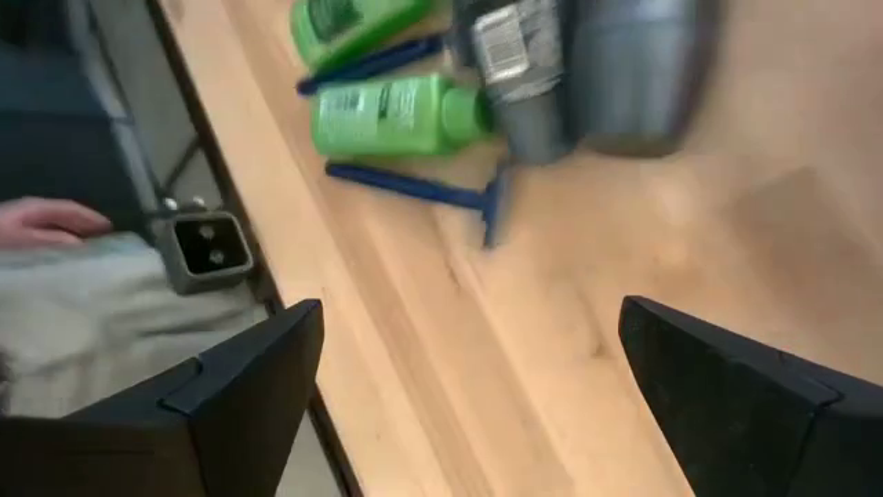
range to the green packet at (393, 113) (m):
0.207
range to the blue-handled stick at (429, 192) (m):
0.214
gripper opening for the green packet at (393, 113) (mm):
36
